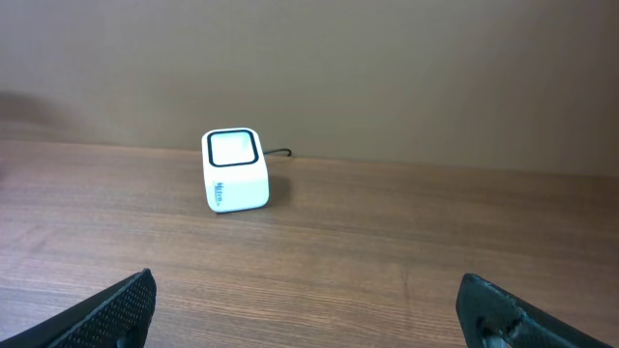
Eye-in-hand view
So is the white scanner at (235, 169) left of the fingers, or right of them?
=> In the photo, the white scanner at (235, 169) is found to the left of the gripper.
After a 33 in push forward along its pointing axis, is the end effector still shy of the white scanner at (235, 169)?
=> no
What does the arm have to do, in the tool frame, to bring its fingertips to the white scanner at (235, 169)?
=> Measured from the fingertips in the gripper's frame, the white scanner at (235, 169) lies 4.1 in to the left, 4.4 in down and 13.3 in forward.
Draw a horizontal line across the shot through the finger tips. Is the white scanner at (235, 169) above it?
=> Yes.
